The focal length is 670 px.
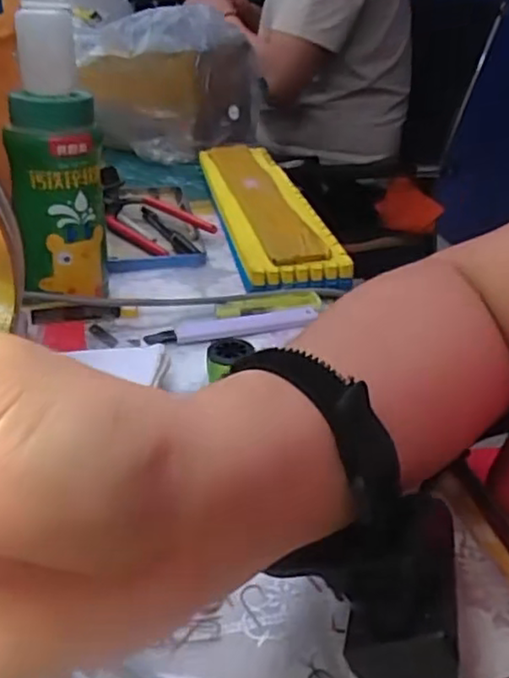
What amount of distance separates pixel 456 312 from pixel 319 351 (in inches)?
2.46

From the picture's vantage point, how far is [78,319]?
1.533 feet

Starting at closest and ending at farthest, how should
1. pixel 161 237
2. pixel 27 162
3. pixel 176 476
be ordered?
1. pixel 176 476
2. pixel 27 162
3. pixel 161 237

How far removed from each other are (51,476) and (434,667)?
0.13 m

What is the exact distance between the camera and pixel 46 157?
0.43 meters

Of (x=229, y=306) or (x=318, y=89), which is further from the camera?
(x=318, y=89)

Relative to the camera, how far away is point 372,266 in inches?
52.14

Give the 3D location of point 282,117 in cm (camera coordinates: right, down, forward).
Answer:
(5.0, -40.7, 118.7)

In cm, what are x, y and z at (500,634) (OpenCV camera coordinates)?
(9.4, 11.2, 26.9)

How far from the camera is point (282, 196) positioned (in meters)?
0.62

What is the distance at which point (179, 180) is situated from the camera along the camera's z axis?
2.445 ft

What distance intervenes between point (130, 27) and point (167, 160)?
0.508 ft

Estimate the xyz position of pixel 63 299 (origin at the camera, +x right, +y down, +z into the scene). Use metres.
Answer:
(-0.131, -0.029, 0.457)

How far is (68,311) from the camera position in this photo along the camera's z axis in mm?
464

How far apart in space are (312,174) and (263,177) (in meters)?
0.56

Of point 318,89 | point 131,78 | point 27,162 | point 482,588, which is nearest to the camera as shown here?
point 482,588

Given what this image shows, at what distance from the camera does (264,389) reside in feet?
0.67

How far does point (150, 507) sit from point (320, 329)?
15.8cm

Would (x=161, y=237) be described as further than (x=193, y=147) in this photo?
No

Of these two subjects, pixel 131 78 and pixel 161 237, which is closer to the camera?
pixel 161 237

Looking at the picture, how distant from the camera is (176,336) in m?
0.45

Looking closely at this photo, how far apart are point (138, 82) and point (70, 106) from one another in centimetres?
38.1

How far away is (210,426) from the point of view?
6.67 inches
